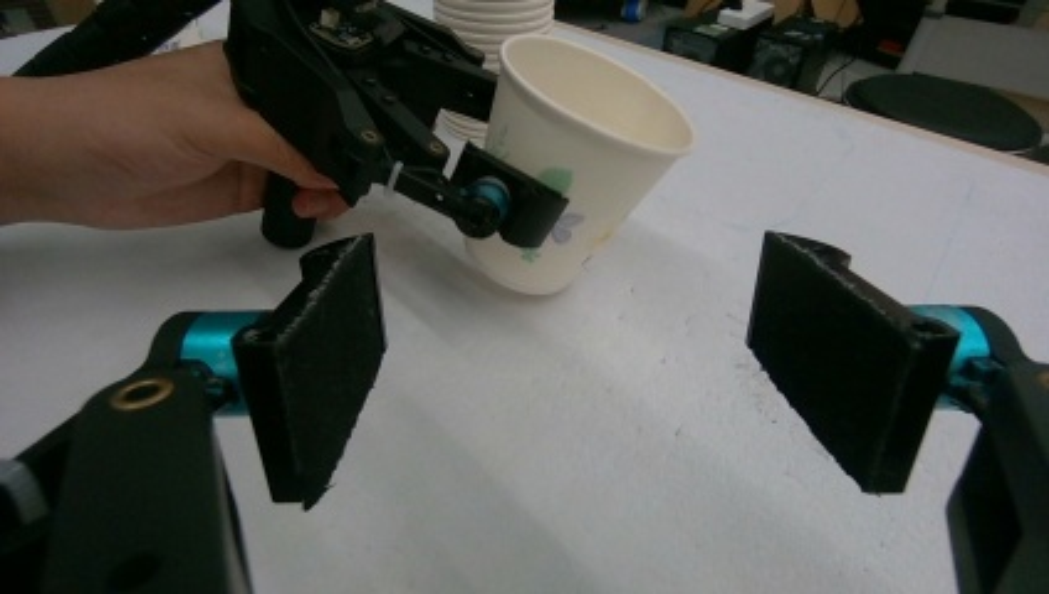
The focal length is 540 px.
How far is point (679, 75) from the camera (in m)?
0.45
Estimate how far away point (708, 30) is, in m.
1.52
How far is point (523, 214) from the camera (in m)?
0.18
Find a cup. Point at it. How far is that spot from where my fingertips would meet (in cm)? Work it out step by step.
Where the fingertips would meet: at (566, 327), depth ≈ 11.2 cm
Cup: at (587, 129), depth ≈ 17.2 cm
Forward = object depth - fingertip depth = 17.2 - 11.2 = 6.0 cm
Right of the fingertips ≈ 1.1 cm
Down from the fingertips ≈ -6.0 cm
Distance = √(forward² + right² + down²) = √(6.0² + 1.1² + (-6.0)²) = 8.6 cm
